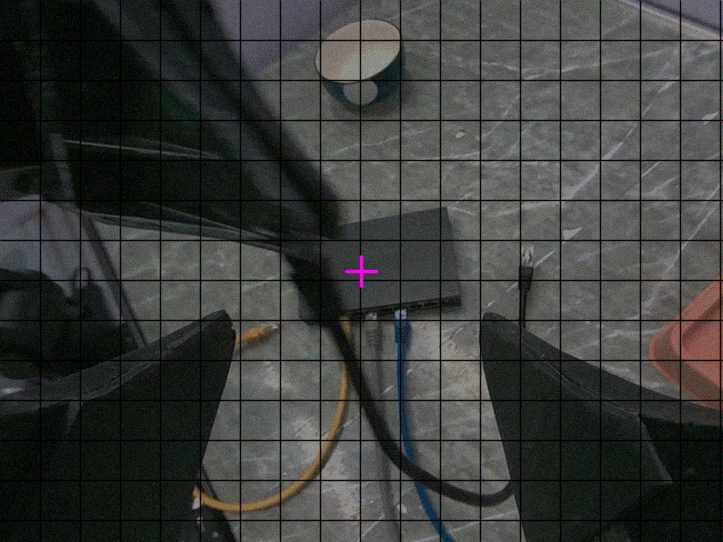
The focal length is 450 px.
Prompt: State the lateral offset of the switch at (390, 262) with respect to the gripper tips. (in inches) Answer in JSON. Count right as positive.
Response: {"right_in": 0.9}

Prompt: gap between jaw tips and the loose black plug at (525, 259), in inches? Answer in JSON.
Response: {"value_in": 12.3}

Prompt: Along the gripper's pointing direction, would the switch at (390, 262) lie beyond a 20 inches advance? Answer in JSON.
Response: {"value": false}

